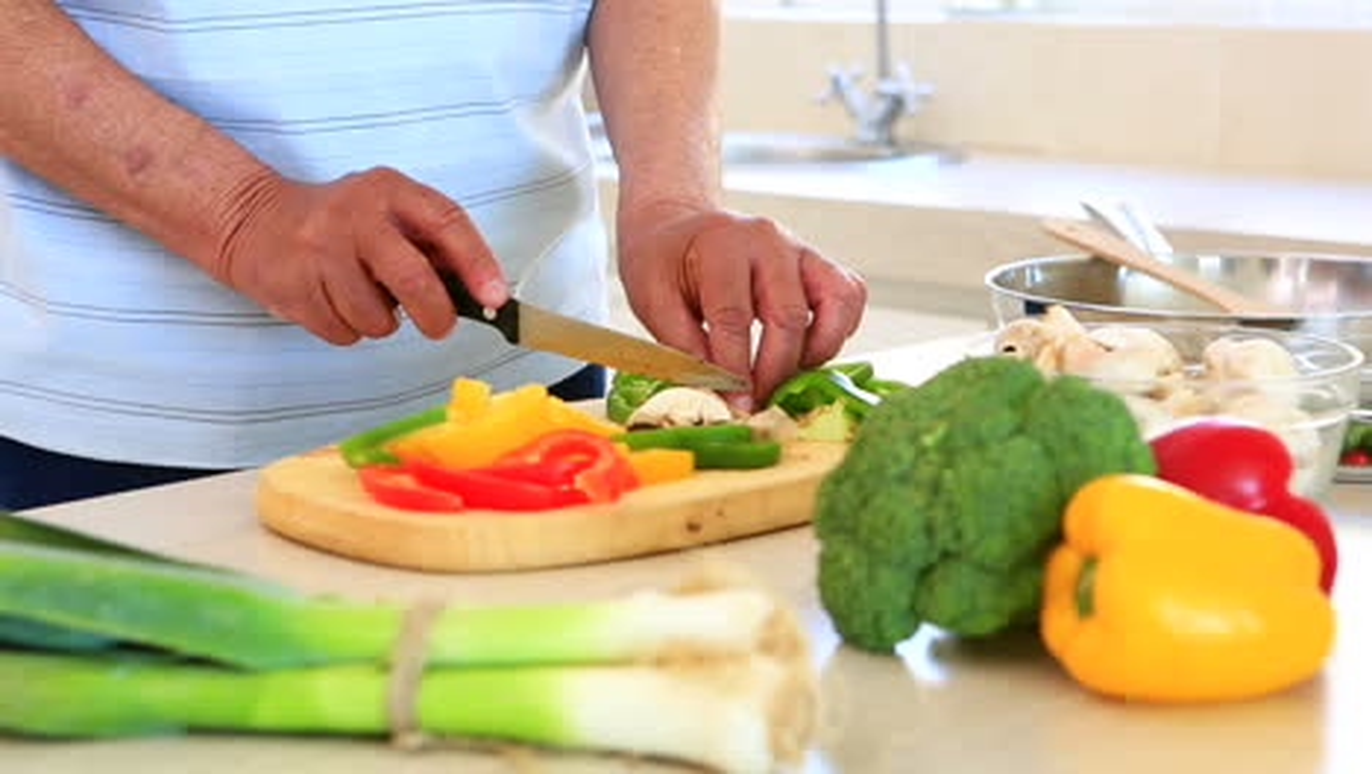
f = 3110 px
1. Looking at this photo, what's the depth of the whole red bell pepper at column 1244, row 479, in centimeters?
134.5 centimeters
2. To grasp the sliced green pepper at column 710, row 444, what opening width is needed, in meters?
0.021 meters
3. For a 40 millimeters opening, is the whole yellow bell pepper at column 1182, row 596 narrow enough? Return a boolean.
false
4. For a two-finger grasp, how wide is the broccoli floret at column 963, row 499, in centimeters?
14.7 centimeters
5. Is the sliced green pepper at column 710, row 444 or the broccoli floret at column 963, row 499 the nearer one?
the broccoli floret
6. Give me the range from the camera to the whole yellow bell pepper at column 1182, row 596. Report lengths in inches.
50.1 inches
